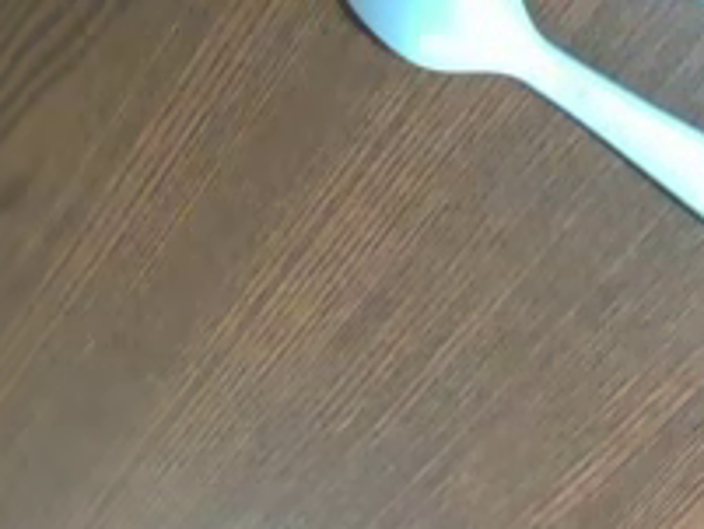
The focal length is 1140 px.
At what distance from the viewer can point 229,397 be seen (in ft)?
1.127

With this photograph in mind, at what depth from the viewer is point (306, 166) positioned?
0.311 m

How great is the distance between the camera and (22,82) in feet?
0.990

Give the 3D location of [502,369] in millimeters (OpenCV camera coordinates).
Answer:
(42, 29, 338)

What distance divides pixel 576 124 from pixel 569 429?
9.4 centimetres

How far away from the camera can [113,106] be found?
305 millimetres

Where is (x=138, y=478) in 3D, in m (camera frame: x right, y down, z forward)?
(-0.067, 0.066, 0.356)

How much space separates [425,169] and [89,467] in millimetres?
142

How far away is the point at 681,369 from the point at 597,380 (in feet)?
0.077

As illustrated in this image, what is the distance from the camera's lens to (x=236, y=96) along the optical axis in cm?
30.3

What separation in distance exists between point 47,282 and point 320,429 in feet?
0.303

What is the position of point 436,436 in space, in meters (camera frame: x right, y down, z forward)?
(0.024, 0.050, 0.348)

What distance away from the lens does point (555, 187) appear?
31.3 cm

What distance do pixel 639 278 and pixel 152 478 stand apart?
0.517 feet

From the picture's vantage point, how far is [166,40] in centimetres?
29.6

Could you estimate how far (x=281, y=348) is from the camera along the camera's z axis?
336mm

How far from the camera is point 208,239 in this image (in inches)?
12.65
